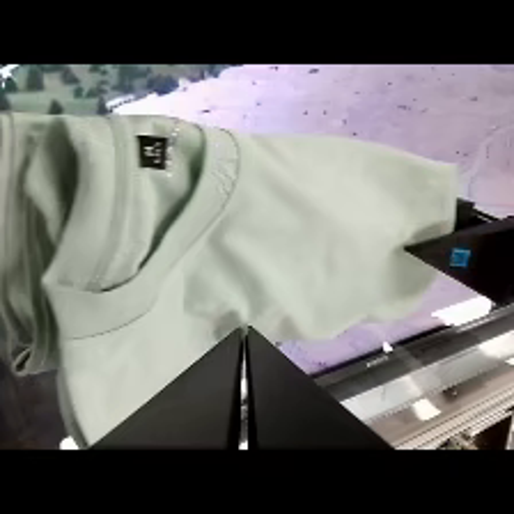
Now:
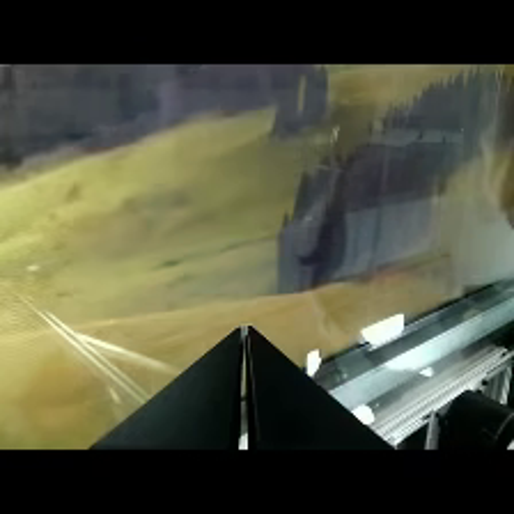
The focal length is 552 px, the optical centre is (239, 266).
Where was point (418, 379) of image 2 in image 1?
[504, 368]
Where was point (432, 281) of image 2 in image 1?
out of view
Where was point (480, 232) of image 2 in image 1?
out of view
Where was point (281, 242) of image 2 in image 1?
hidden
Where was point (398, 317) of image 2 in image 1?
[483, 301]
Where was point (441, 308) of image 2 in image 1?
out of view
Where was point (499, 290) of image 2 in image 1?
out of view
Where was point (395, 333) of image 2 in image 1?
[480, 318]
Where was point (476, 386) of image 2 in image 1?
out of view
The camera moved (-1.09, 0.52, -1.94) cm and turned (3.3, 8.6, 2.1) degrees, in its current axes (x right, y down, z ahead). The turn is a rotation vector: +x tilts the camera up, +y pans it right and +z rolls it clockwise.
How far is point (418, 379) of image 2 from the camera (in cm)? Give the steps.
Same point in image 1: (504, 368)
Lens distortion: small
With the camera's turn undone = (504, 368) rotated by (-3.3, -8.6, -2.1) degrees = (414, 386)
Disparity in y = 386 - 379 = 7 px, too small to triangulate
Depth by eye ≈ 69.2 cm
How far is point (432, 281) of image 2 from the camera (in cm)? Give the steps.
Same point in image 1: out of view, so can't triangulate
Depth by eye ≈ 66.0 cm
